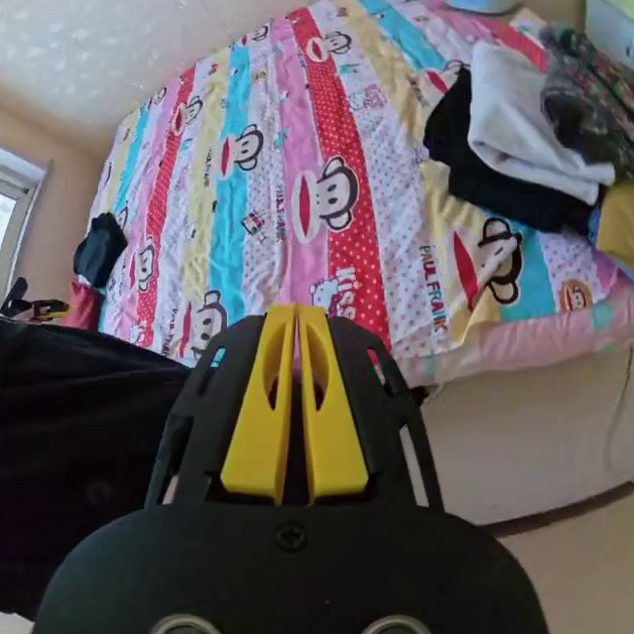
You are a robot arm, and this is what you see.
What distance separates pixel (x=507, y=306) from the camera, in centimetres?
approx. 43.4 cm

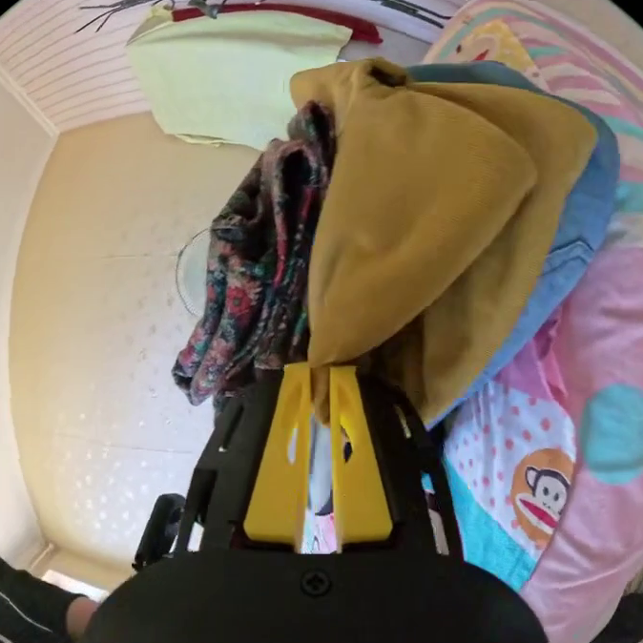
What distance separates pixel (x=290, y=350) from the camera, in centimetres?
approx. 26.8 cm

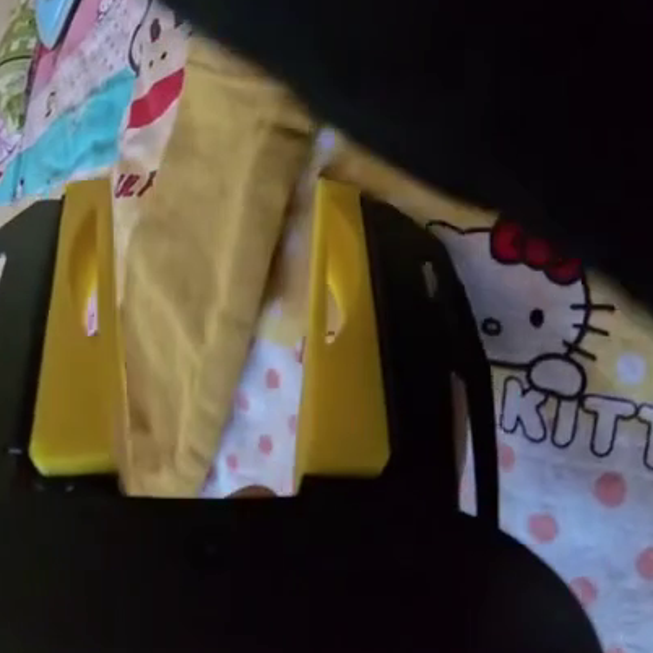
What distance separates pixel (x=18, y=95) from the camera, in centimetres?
approx. 71.4 cm

